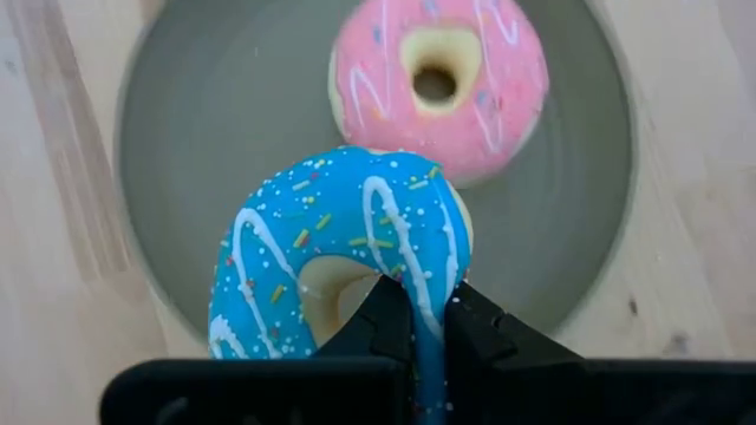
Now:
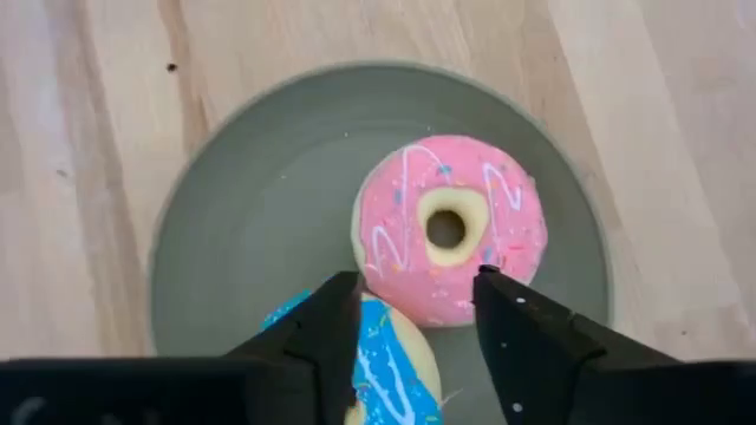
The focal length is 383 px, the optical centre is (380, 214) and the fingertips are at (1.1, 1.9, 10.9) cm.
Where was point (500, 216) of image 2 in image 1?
[494, 52]
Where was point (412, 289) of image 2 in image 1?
[397, 137]
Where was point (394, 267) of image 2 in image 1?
[375, 112]
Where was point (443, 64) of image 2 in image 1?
out of view
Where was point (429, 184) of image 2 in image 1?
[412, 22]
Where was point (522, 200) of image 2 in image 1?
[519, 34]
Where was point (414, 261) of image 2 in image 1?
[397, 105]
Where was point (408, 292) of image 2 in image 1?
[392, 140]
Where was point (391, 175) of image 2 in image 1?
[369, 12]
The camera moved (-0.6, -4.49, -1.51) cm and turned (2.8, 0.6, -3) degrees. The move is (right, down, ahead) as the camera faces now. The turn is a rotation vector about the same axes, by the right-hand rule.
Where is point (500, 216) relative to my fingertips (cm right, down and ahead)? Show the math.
Same point in image 1: (494, 52)
Lens distortion: small
Without the rotation = (494, 52) rotated by (-2.8, -0.6, 3) degrees = (495, 80)
Disparity in y = 80 - 216 = -136 px
Pixels from centre = 80 - 214 = -134 px
Depth = (focal length * move down - pixels from centre * move ahead) / disparity = (383 * (-4.49) - (-134) * (-1.51)) / (-136) = (-1719.67 - 202.34) / (-136) = -1922.01 / (-136) = 14.1 cm
Right of the camera = (x - centre x) * depth / focal length = (500 - 380) * 14.1 / 383 = 4.4 cm
Down from the camera = (y - centre y) * depth / focal length = (216 - 214) * 14.1 / 383 = 0.1 cm
Offset = (right, down, depth) - fingertips = (4.4, 0.1, 14.1) - (1.1, 1.9, 10.9) = (3.3, -1.8, 3.2) cm
Between the fingers? no
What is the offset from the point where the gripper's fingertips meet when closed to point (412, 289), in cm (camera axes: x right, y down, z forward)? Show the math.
Same point in image 1: (397, 137)
Lens distortion: small
Without the rotation = (397, 137) rotated by (-2.8, -0.6, 3) degrees = (396, 157)
Disparity in y = 157 - 289 = -132 px
Pixels from centre = 157 - 214 = -57 px
Depth = (focal length * move down - pixels from centre * move ahead) / disparity = (383 * (-4.49) - (-57) * (-1.51)) / (-132) = (-1719.67 - 86.07) / (-132) = -1805.74 / (-132) = 13.7 cm
Right of the camera = (x - centre x) * depth / focal length = (412 - 380) * 13.7 / 383 = 1.1 cm
Down from the camera = (y - centre y) * depth / focal length = (289 - 214) * 13.7 / 383 = 2.7 cm
Offset = (right, down, depth) - fingertips = (1.1, 2.7, 13.7) - (1.1, 1.9, 10.9) = (0.0, 0.8, 2.8) cm
Between the fingers? no
